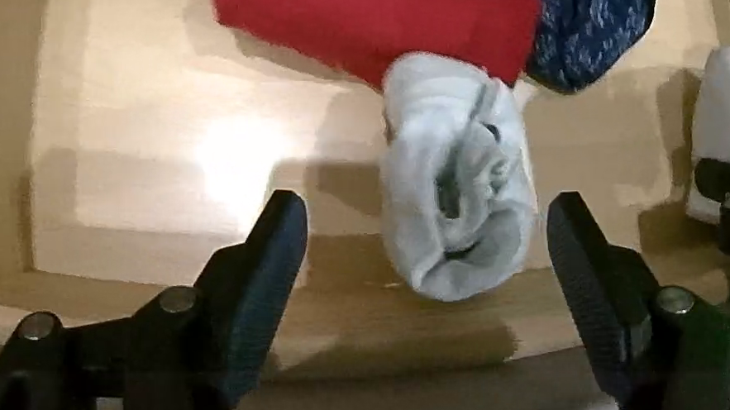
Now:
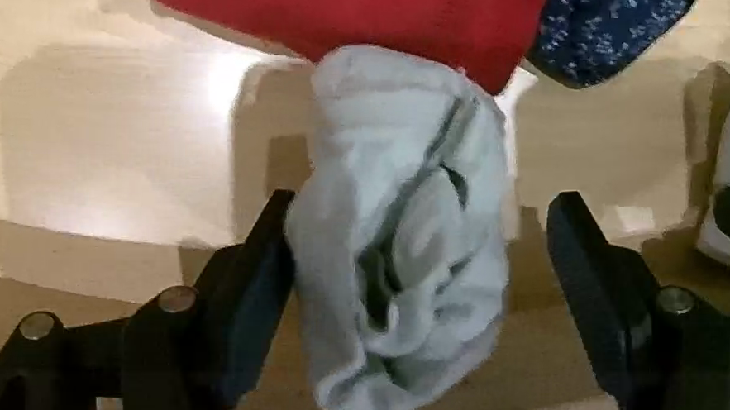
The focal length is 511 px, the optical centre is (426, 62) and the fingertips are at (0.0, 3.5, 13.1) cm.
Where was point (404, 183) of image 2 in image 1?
[458, 133]
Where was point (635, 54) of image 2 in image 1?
[609, 63]
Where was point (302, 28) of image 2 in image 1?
[373, 49]
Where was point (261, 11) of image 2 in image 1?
[344, 40]
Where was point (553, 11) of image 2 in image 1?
[543, 33]
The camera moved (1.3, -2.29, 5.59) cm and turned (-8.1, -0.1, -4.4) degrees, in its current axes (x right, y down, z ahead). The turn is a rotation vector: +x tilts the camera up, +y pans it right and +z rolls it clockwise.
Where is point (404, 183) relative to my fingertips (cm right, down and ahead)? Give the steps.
Match in image 1: (458, 133)
Lens distortion: small
Without the rotation = (458, 133) rotated by (8.1, 0.1, 4.4) degrees = (456, 63)
Parallax in y = 63 - 183 = -120 px
Pixels from centre = 63 - 62 = 1 px
Depth = (focal length * move down - pixels from centre * move ahead) / parallax = (511 * (-2.29) - 1 * 5.59) / (-120) = (-1170.19 - 5.59) / (-120) = -1175.78 / (-120) = 9.8 cm
Right of the camera = (x - centre x) * depth / focal length = (404 - 426) * 9.8 / 511 = -0.4 cm
Down from the camera = (y - centre y) * depth / focal length = (183 - 62) * 9.8 / 511 = 2.3 cm
Offset = (right, down, depth) - fingertips = (-0.4, 2.3, 9.8) - (0.0, 3.5, 13.1) = (-0.4, -1.2, -3.3) cm
Between the fingers? no
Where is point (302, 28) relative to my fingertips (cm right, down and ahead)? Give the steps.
Match in image 1: (373, 49)
Lens distortion: small
Without the rotation = (373, 49) rotated by (8.1, 0.1, 4.4) degrees = (377, -28)
Parallax in x = 377 - 302 = 75 px
Pixels from centre = 377 - 426 = -49 px
Depth = (focal length * move right - pixels from centre * move ahead) / parallax = (511 * 1.3 - (-49) * 5.59) / 75 = (664.3 - (-273.91)) / 75 = 938.21 / 75 = 12.5 cm
Right of the camera = (x - centre x) * depth / focal length = (302 - 426) * 12.5 / 511 = -3.0 cm
Down from the camera = (y - centre y) * depth / focal length = (28 - 62) * 12.5 / 511 = -0.8 cm
Offset = (right, down, depth) - fingertips = (-3.0, -0.8, 12.5) - (0.0, 3.5, 13.1) = (-3.0, -4.3, -0.6) cm
Between the fingers? no
